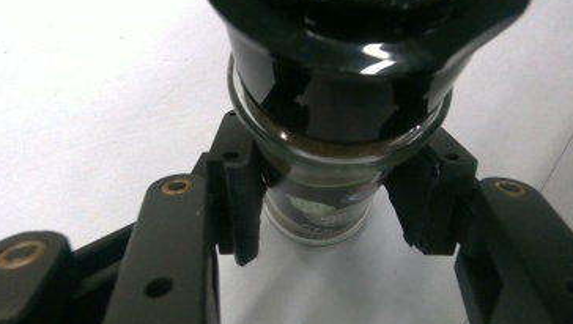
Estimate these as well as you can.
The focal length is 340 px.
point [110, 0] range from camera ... 18.4cm
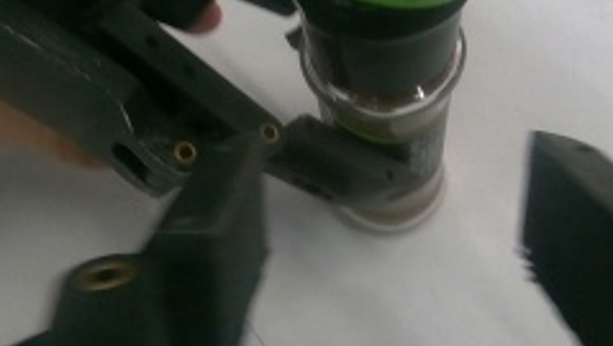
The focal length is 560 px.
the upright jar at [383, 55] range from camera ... 11.5cm
